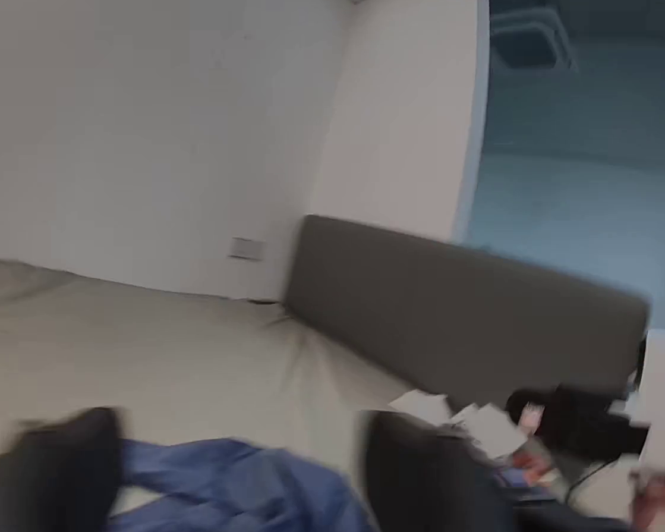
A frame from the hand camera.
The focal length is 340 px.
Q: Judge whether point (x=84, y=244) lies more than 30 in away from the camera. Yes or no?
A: Yes.
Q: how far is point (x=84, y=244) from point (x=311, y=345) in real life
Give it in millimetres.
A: 1000 mm.
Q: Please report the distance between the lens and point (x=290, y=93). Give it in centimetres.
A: 155.2 cm.
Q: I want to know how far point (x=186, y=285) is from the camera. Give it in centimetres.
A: 142.2 cm.
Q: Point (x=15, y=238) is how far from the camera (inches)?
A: 35.2 in.
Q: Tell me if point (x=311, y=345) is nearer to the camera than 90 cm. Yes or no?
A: No.
